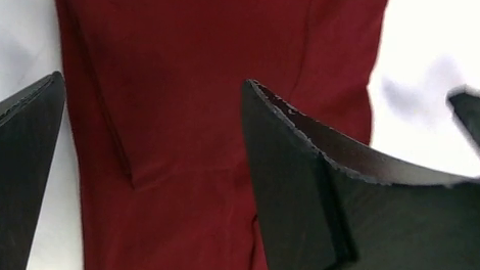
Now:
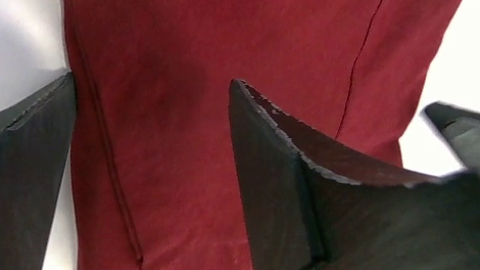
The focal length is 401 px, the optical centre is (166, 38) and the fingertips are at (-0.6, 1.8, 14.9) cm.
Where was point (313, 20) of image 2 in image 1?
out of view
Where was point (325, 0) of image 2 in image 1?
out of view
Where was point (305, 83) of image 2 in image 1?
[264, 32]
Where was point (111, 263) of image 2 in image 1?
[106, 177]
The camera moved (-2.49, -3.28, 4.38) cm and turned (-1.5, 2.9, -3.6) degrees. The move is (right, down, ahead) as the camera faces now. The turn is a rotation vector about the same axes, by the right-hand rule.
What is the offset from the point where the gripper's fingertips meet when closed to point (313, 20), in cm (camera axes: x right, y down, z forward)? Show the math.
In image 1: out of view, so can't triangulate
Depth by eye ≈ 19.2 cm
Right of the camera = (x − centre x) × depth / focal length = (313 − 166) × 19.2 / 401 = 7.0 cm
Down from the camera = (y − centre y) × depth / focal length = (20 − 38) × 19.2 / 401 = -0.9 cm
Offset = (right, down, depth) − fingertips = (7.0, -0.9, 19.2) − (-0.6, 1.8, 14.9) = (7.6, -2.7, 4.3) cm
Between the fingers? no
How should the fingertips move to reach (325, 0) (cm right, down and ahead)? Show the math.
In image 1: out of view, so can't triangulate
Depth by eye ≈ 19.1 cm
Right of the camera = (x − centre x) × depth / focal length = (325 − 166) × 19.1 / 401 = 7.6 cm
Down from the camera = (y − centre y) × depth / focal length = (0 − 38) × 19.1 / 401 = -1.8 cm
Offset = (right, down, depth) − fingertips = (7.6, -1.8, 19.1) − (-0.6, 1.8, 14.9) = (8.2, -3.6, 4.2) cm
Between the fingers? no
